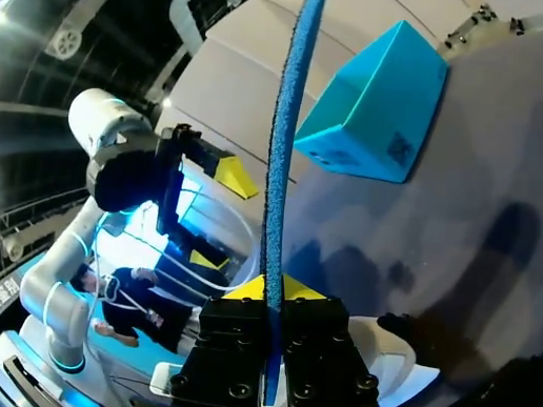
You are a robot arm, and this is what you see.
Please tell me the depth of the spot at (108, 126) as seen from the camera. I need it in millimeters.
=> 208 millimeters.
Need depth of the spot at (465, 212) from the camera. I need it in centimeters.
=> 18.1 centimeters.
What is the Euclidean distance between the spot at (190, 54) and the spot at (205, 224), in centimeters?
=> 443.0 centimeters.
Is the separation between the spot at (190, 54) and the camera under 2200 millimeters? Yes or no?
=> No.
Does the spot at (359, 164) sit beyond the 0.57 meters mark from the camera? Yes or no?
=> No.
